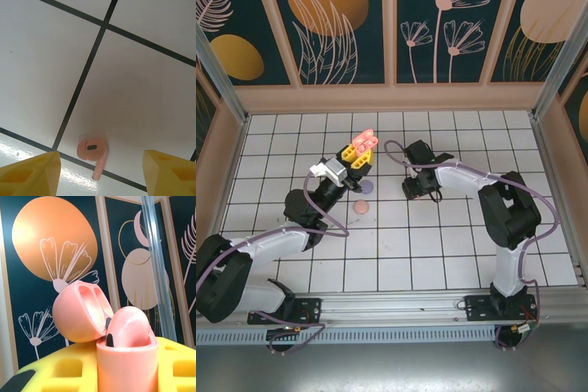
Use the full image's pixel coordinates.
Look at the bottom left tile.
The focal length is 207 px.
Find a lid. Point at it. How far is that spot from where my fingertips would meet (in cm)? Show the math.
Where the fingertips would meet: pixel (128, 347), depth ≈ 9.4 cm
Lid: pixel (78, 312), depth ≈ 7.8 cm
Ahead = object depth - fingertip depth = 7.8 - 9.4 = -1.6 cm
Right of the fingertips ≈ -1.9 cm
Down from the fingertips ≈ -1.9 cm
Distance = sqrt(ahead^2 + right^2 + down^2) = sqrt((-1.6)^2 + (-1.9)^2 + (-1.9)^2) = 3.1 cm
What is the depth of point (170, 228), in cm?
85.3
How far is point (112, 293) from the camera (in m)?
0.723
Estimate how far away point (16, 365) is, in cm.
48.7
